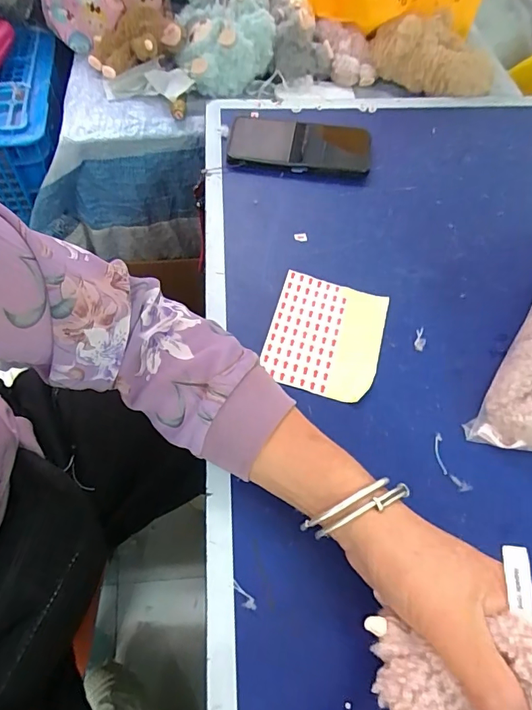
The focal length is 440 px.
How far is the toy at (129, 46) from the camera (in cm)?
62.5
